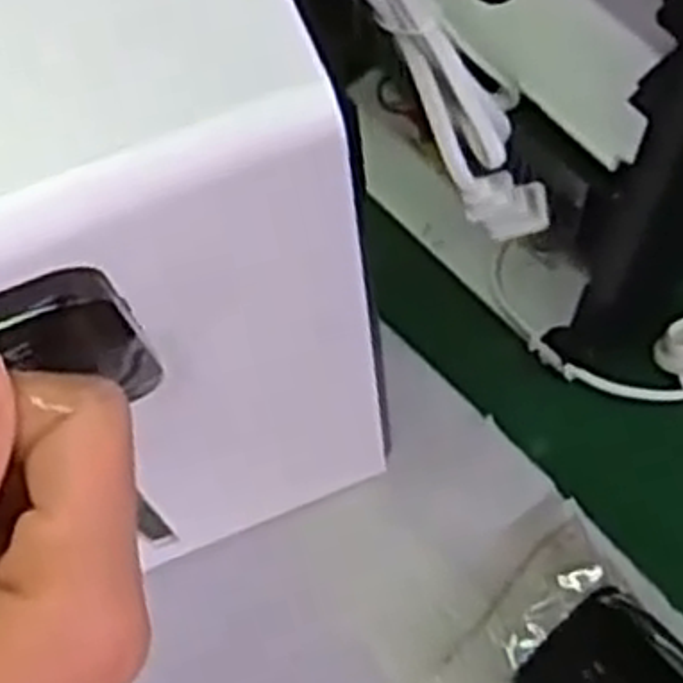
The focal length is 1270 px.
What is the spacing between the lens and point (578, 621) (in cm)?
53.9

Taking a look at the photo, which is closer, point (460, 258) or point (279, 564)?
point (279, 564)

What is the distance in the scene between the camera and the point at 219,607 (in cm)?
56.3

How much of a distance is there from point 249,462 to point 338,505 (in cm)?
4.5

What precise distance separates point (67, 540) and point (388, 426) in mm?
342

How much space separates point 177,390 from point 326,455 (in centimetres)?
7.3

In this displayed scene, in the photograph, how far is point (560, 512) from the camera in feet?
1.84

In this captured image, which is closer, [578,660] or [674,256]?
[578,660]

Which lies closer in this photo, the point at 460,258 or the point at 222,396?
the point at 222,396

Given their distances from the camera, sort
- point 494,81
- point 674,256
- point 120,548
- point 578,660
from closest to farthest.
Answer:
point 120,548, point 494,81, point 578,660, point 674,256

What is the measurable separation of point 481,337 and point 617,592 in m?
0.16

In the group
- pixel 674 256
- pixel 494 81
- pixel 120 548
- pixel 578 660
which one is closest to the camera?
pixel 120 548

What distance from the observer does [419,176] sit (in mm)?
646

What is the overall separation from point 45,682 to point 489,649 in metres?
0.34

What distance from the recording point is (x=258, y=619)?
562 millimetres

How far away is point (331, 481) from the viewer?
0.57 metres

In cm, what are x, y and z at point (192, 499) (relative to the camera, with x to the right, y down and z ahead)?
(-6.6, 7.1, 56.8)

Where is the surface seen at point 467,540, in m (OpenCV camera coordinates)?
(0.056, 0.088, 0.562)

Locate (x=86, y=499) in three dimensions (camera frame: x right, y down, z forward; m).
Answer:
(-0.051, 0.032, 0.256)

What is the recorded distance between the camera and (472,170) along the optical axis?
468mm

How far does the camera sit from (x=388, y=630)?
1.832ft

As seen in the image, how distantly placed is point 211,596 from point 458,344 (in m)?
0.19

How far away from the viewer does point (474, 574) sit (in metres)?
0.56
